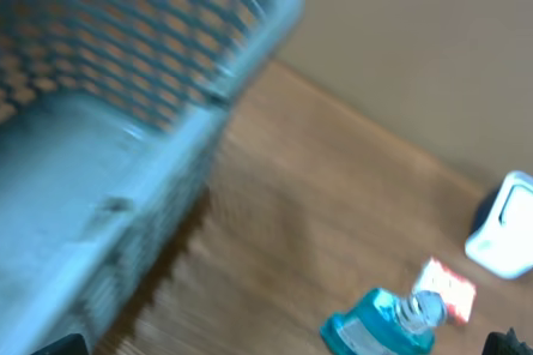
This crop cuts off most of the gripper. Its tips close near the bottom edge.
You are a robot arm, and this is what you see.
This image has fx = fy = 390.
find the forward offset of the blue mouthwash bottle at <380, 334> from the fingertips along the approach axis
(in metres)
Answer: around 0.212 metres
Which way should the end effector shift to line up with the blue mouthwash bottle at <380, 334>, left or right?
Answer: right
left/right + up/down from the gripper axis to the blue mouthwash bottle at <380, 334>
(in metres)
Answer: right by 0.089 metres, then down by 0.190 metres
